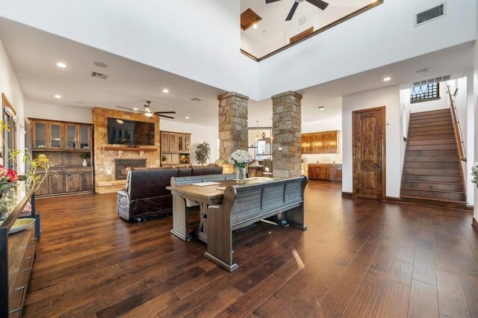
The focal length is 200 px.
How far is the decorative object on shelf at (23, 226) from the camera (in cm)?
177.1
